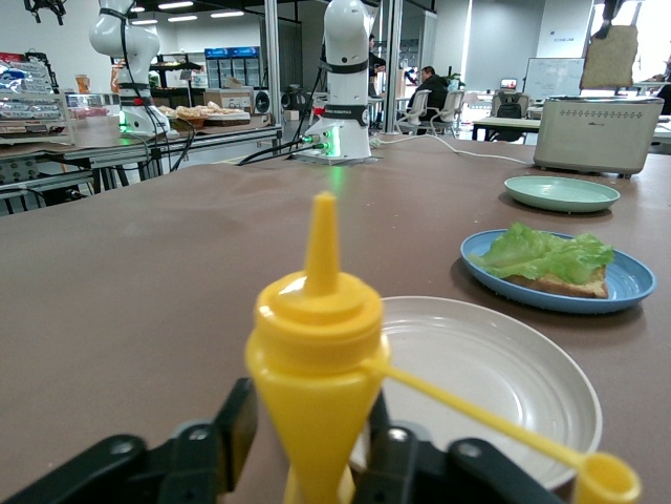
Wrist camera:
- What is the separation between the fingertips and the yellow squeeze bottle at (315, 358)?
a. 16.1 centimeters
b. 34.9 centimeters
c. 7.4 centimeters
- c.
